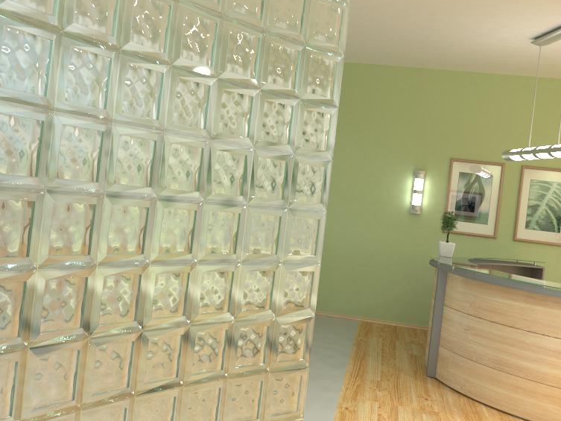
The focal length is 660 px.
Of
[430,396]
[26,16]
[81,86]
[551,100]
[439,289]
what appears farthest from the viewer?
[551,100]

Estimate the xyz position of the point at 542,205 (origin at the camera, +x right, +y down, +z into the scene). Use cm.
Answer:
(341, -7, 866)

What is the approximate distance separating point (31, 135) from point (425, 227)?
25.4ft

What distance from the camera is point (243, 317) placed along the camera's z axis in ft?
7.59

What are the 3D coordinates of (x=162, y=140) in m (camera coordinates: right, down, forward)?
(-0.35, -0.21, 1.97)

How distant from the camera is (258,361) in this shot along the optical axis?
2.39 metres

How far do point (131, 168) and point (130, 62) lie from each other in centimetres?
30

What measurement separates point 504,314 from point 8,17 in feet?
16.6

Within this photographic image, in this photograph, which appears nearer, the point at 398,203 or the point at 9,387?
the point at 9,387

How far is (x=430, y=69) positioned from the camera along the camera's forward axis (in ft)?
29.1

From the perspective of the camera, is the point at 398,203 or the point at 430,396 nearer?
the point at 430,396

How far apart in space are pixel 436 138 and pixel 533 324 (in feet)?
12.8

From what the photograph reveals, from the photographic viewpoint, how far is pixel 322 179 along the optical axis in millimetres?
2513

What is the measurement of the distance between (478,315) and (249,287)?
4094 mm

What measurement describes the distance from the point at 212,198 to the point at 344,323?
6.83 m

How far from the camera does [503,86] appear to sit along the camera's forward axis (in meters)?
8.72

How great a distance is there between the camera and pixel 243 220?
2.27 meters

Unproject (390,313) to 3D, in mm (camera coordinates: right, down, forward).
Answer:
(1484, 1392, 9007)

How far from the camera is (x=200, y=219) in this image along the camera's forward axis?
2.13m

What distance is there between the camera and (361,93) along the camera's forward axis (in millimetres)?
9026

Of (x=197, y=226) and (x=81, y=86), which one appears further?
(x=197, y=226)

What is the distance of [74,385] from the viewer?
1816mm

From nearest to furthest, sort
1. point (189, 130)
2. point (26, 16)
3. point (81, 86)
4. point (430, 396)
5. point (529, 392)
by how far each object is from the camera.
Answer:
point (26, 16)
point (81, 86)
point (189, 130)
point (529, 392)
point (430, 396)
